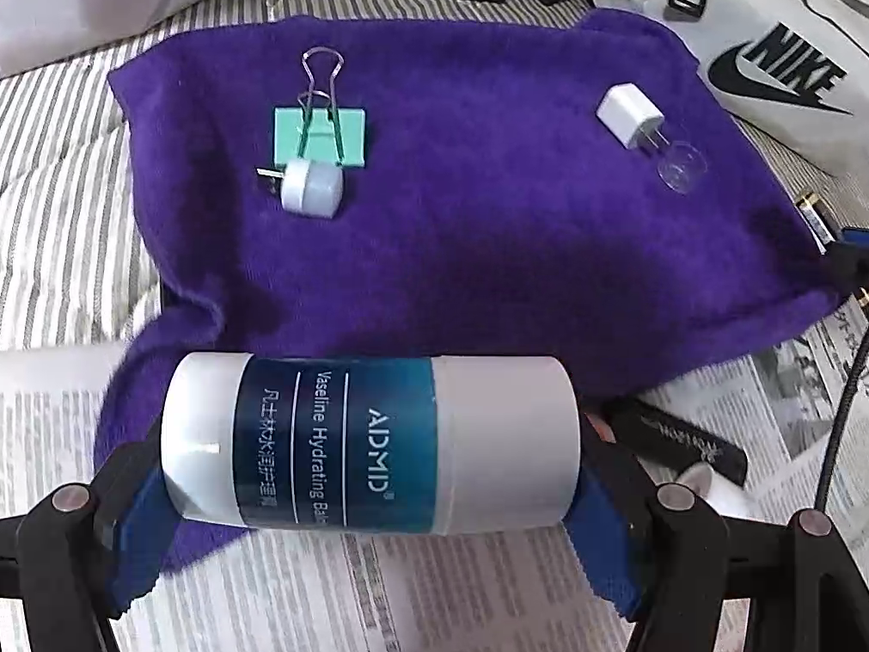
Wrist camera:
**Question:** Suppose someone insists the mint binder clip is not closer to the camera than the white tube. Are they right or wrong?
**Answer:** Right

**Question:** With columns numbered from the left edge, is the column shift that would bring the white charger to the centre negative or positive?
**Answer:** Negative

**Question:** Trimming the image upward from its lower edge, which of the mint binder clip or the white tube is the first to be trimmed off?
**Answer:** The white tube

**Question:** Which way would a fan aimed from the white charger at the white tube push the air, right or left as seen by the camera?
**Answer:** Left

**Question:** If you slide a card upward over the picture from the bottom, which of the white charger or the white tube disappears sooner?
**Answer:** The white tube

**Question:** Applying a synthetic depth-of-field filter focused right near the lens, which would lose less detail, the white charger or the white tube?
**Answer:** The white tube

